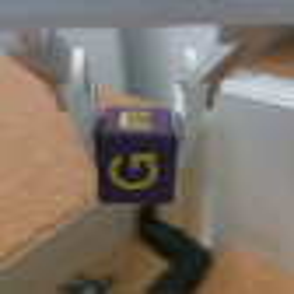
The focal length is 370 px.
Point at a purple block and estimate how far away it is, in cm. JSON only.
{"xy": [134, 152], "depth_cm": 17.4}
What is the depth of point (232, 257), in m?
0.507
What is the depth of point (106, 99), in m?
0.468
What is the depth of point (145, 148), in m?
0.173
